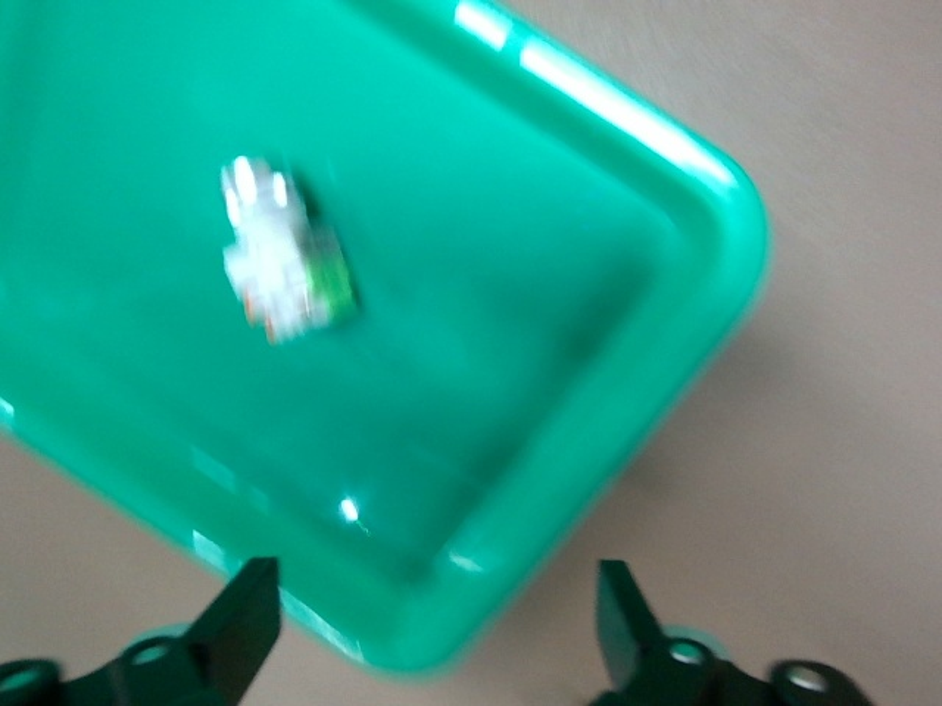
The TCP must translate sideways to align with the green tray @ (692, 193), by 3.3 in right.
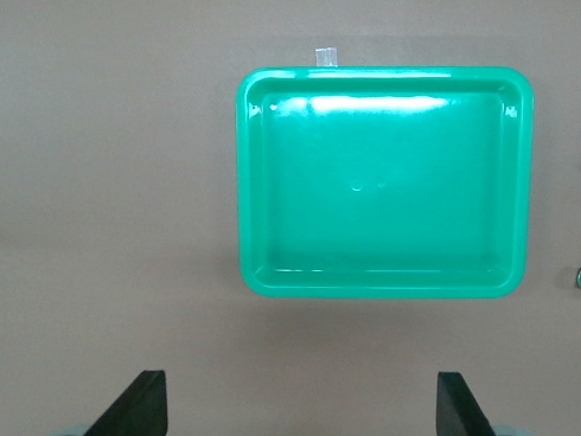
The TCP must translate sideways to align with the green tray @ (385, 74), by 2.7 in right.
